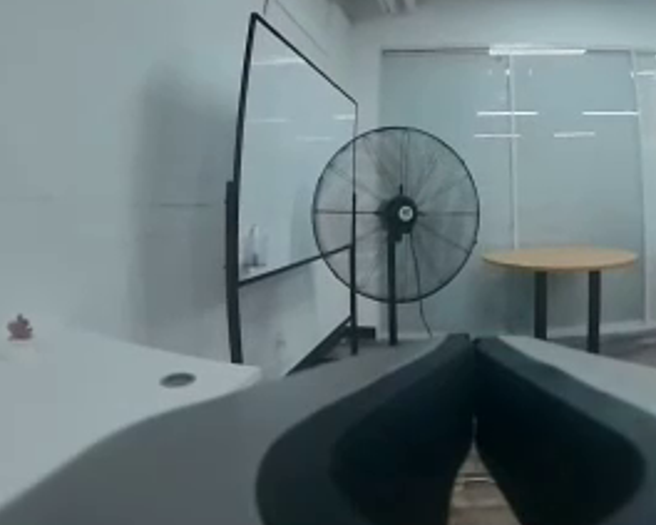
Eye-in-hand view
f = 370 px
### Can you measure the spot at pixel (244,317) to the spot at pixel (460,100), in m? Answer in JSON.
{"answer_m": 2.212}

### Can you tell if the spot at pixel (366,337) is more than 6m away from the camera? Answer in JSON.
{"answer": false}

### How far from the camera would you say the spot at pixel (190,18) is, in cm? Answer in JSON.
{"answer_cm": 127.2}

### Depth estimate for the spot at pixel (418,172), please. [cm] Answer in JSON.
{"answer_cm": 167.6}

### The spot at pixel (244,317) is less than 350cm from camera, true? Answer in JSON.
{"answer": true}

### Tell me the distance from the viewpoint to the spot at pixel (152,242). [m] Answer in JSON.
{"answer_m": 1.322}

